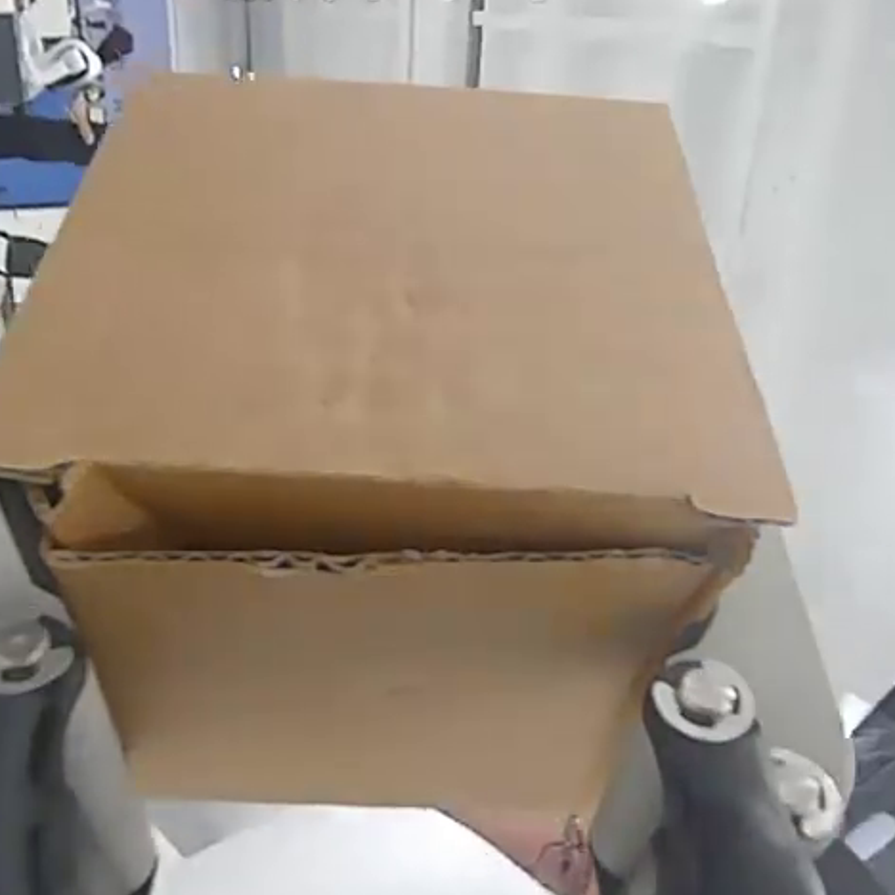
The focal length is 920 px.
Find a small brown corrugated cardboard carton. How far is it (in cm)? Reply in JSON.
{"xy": [383, 402], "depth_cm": 9.5}
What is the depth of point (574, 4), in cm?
754.5
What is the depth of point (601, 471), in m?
0.091
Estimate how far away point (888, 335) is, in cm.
569.6
